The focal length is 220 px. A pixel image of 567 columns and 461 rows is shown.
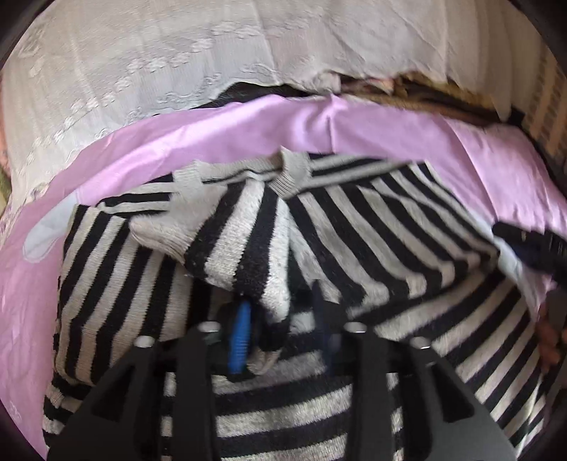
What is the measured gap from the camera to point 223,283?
0.098 meters

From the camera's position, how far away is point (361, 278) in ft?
0.441

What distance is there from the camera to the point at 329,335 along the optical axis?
77mm

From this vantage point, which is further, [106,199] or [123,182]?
[123,182]

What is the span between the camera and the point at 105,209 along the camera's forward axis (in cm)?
17.6

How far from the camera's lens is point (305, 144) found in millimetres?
282

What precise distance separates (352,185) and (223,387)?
0.628 ft

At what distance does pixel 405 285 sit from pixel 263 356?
0.320 feet

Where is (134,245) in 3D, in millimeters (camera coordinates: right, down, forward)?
(-123, 10, 154)

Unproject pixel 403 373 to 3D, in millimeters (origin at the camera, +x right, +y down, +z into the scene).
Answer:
(45, 52, 59)

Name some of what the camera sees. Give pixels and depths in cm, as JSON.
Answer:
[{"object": "striped sweater", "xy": [371, 227], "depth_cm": 16.3}]

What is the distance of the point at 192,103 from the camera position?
17.27 inches

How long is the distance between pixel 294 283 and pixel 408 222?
110 mm

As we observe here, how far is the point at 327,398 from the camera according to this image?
0.281 feet

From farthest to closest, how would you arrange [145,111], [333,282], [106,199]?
[145,111] → [106,199] → [333,282]

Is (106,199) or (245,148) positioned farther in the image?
(245,148)

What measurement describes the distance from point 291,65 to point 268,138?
0.272m

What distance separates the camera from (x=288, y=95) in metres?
0.453
